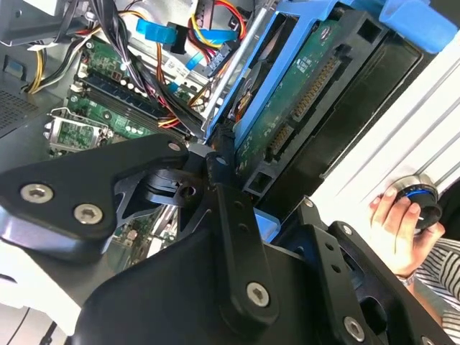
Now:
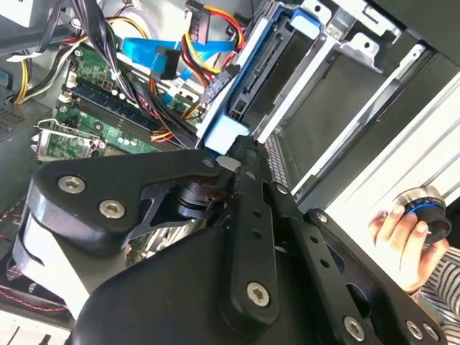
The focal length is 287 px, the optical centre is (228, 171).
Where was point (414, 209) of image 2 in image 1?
[407, 195]
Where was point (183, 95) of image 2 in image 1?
[188, 85]
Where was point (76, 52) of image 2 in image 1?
[87, 44]
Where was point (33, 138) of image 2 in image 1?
[46, 125]
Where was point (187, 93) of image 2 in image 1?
[192, 84]
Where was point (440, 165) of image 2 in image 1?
[432, 153]
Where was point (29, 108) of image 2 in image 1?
[41, 98]
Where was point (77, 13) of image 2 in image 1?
[92, 5]
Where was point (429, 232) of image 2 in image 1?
[422, 217]
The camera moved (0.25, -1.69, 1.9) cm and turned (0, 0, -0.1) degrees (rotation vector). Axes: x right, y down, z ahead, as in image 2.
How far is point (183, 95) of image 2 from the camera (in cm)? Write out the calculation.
In image 1: (188, 85)
Lens distortion: small
Without the rotation = (188, 85) rotated by (0, 0, 0.1) degrees = (188, 85)
Disparity in y = 85 - 95 = -10 px
Pixels from centre = 85 - 171 = -86 px
Depth = (focal length * move down - pixels from centre * move ahead) / disparity = (287 * (-1.69) - (-86) * 1.9) / (-10) = (-485.03 - (-163.4)) / (-10) = -321.63 / (-10) = 32.2 cm
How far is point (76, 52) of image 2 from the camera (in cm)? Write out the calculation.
In image 1: (87, 44)
Lens distortion: small
Without the rotation = (87, 44) rotated by (0, 0, 0.1) degrees = (87, 44)
Disparity in x = 87 - 76 = 11 px
Pixels from centre = 87 - 228 = -141 px
Depth = (focal length * move right - pixels from centre * move ahead) / disparity = (287 * 0.25 - (-141) * 1.9) / 11 = (71.75 - (-267.9)) / 11 = 339.65 / 11 = 30.9 cm
